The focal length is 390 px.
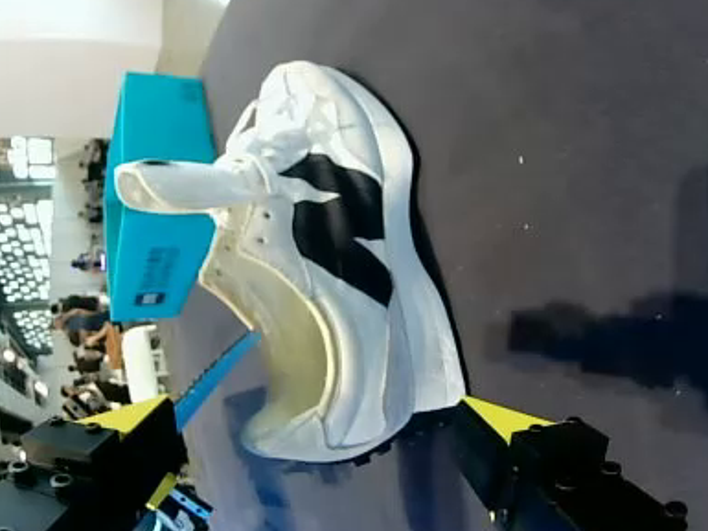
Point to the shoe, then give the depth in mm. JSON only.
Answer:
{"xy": [335, 269], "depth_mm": 197}

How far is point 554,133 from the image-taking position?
0.556 feet

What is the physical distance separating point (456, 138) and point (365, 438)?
0.18m

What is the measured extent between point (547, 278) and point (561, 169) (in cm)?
5.5

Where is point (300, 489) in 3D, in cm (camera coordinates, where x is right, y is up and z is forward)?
(-5.4, -25.1, 37.7)

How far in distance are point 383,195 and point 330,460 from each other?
0.509 ft

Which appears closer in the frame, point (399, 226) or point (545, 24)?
point (545, 24)

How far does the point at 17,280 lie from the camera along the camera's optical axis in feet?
17.45

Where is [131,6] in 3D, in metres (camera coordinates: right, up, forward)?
(-3.234, 3.941, 4.131)

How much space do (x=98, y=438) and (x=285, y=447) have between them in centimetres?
12.3

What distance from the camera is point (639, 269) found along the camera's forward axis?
141 mm

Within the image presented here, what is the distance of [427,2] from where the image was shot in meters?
0.22

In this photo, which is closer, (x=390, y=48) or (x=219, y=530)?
(x=390, y=48)

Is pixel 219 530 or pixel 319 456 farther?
pixel 219 530

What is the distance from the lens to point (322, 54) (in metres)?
0.31

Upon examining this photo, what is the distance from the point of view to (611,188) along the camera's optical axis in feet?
0.49

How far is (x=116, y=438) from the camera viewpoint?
0.07 metres

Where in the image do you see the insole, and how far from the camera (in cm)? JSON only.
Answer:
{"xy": [296, 342], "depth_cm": 21.0}

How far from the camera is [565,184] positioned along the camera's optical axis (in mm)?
168
